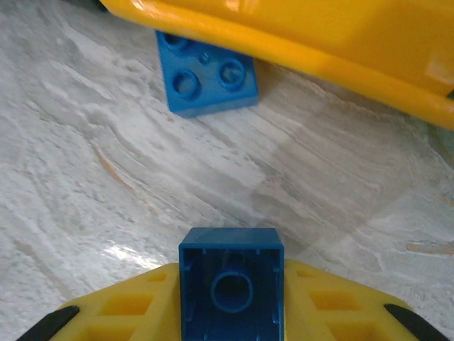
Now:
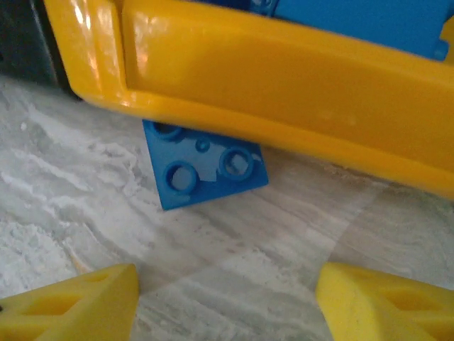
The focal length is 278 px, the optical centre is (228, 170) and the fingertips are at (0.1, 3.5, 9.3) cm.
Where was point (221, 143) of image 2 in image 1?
[219, 56]
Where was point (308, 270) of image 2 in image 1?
[290, 178]
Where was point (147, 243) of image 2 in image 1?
[158, 146]
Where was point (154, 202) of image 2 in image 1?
[165, 112]
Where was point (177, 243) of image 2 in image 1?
[182, 147]
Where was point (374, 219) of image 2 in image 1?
[353, 140]
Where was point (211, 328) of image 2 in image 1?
[205, 218]
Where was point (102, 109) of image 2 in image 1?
[124, 21]
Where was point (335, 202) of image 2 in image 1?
[320, 122]
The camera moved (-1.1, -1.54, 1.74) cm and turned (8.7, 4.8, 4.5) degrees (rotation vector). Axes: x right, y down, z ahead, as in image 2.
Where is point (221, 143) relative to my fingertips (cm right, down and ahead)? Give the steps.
Match in image 1: (219, 56)
Lens distortion: small
Without the rotation = (219, 56) rotated by (-8.7, -4.8, -4.5) degrees = (190, 104)
Disparity in y = 104 - 143 = -39 px
Pixels from centre = 104 - 170 = -66 px
Depth = (focal length * move down - pixels from centre * move ahead) / disparity = (278 * (-1.54) - (-66) * 1.74) / (-39) = (-428.12 - (-114.84)) / (-39) = -313.28 / (-39) = 8.0 cm
Right of the camera = (x - centre x) * depth / focal length = (221 - 228) * 8.0 / 278 = -0.2 cm
Down from the camera = (y - centre y) * depth / focal length = (143 - 170) * 8.0 / 278 = -0.8 cm
From the fingertips = (right, down, depth) - fingertips = (-0.2, -0.8, 8.0) - (0.1, 3.5, 9.3) = (-0.3, -4.3, -1.3) cm
Between the fingers? no
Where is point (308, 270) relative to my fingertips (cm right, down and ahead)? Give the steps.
Match in image 1: (290, 178)
Lens distortion: small
Without the rotation = (290, 178) rotated by (-8.7, -4.8, -4.5) degrees = (269, 216)
Disparity in y = 216 - 270 = -54 px
Pixels from centre = 216 - 170 = 46 px
Depth = (focal length * move down - pixels from centre * move ahead) / disparity = (278 * (-1.54) - 46 * 1.74) / (-54) = (-428.12 - 80.04) / (-54) = -508.16 / (-54) = 9.4 cm
Right of the camera = (x - centre x) * depth / focal length = (308 - 228) * 9.4 / 278 = 2.7 cm
Down from the camera = (y - centre y) * depth / focal length = (270 - 170) * 9.4 / 278 = 3.4 cm
From the fingertips = (right, down, depth) - fingertips = (2.7, 3.4, 9.4) - (0.1, 3.5, 9.3) = (2.6, -0.1, 0.1) cm
Between the fingers? maybe
